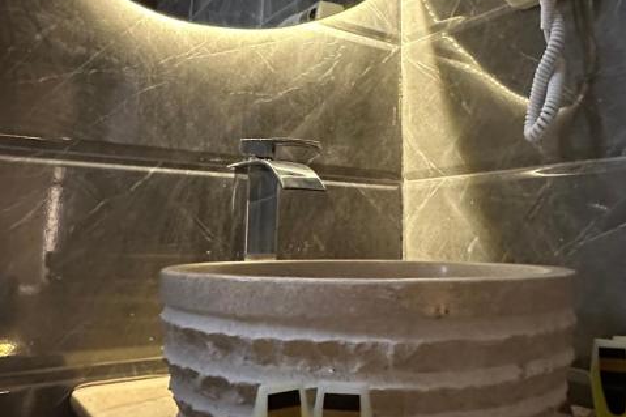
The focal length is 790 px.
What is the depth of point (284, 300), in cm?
65.8
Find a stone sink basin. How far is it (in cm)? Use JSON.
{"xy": [380, 340], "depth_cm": 64.4}
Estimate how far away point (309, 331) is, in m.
0.650
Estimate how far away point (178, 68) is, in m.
1.079
